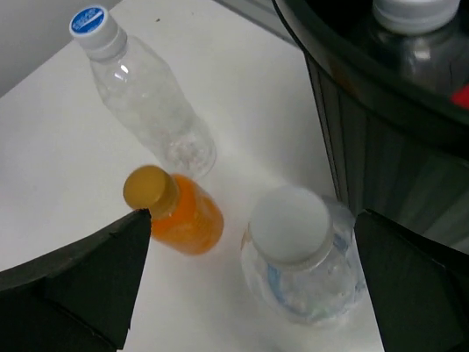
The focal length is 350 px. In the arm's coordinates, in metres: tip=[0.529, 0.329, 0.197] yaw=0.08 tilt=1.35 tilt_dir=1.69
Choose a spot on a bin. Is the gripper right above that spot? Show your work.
Bin: pixel (410, 190)
Going straight down, the gripper lands at: (298, 290)
Error right in the picture ≈ 0.067 m
Error up in the picture ≈ 0.007 m
Picture right, in the arm's axes = (cos(yaw), sin(yaw)) = (cos(0.08), sin(0.08)) = (0.997, 0.080)
Picture up, in the arm's axes = (-sin(yaw), cos(yaw)) = (-0.080, 0.997)
Move = error right × picture right + error up × picture up = 0.067 × (0.997, 0.080) + 0.007 × (-0.080, 0.997) = (0.066, 0.012) m
New position = tip + move = (0.529, 0.329) + (0.066, 0.012) = (0.595, 0.341) m
Length of the move = √(0.066² + 0.012²) = 0.067 m
Lined up (within 0.02 m)? 0.067 ≥ 0.02, so no
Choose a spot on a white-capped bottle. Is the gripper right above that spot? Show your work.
White-capped bottle: pixel (294, 247)
Going straight down, the gripper lands at: (298, 290)
Error right in the picture ≈ 0.019 m
Error up in the picture ≈ -0.017 m (as if seen from straight overhead; perspective puts the point's pixel above the landing spot)
Picture right, in the arm's axes = (cos(yaw), sin(yaw)) = (cos(0.08), sin(0.08)) = (0.997, 0.080)
Picture up, in the arm's axes = (-sin(yaw), cos(yaw)) = (-0.080, 0.997)
Move = error right × picture right + error up × picture up = 0.019 × (0.997, 0.080) + (-0.017) × (-0.080, 0.997) = (0.020, -0.015) m
New position = tip + move = (0.529, 0.329) + (0.020, -0.015) = (0.549, 0.314) m
Length of the move = √(0.020² + (-0.015)²) = 0.025 m
Lined up (within 0.02 m)? 0.025 ≥ 0.02, so no
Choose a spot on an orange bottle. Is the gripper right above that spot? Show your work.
Orange bottle: pixel (188, 216)
Going straight down, the gripper lands at: (298, 290)
Error right in the picture ≈ -0.085 m
Error up in the picture ≈ 0.054 m
Picture right, in the arm's axes = (cos(yaw), sin(yaw)) = (cos(0.08), sin(0.08)) = (0.997, 0.080)
Picture up, in the arm's axes = (-sin(yaw), cos(yaw)) = (-0.080, 0.997)
Move = error right × picture right + error up × picture up = -0.085 × (0.997, 0.080) + 0.054 × (-0.080, 0.997) = (-0.089, 0.047) m
New position = tip + move = (0.529, 0.329) + (-0.089, 0.047) = (0.440, 0.376) m
Length of the move = √((-0.089)² + 0.047²) = 0.101 m
Lined up (within 0.02 m)? 0.101 ≥ 0.02, so no
